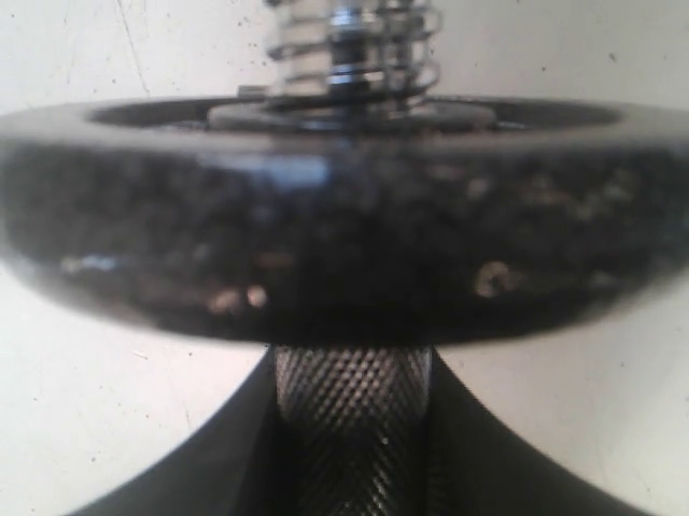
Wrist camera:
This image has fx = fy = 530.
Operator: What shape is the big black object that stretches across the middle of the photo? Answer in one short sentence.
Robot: It is round, like a thick disc or wheel.
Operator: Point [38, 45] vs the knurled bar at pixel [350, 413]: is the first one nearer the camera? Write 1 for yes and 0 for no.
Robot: 0
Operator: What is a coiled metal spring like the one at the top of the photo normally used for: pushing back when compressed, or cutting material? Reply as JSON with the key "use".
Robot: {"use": "pushing back when compressed"}
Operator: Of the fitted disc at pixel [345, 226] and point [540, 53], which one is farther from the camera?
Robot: point [540, 53]
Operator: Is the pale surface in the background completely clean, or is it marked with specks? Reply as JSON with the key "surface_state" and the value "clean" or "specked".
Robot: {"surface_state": "specked"}
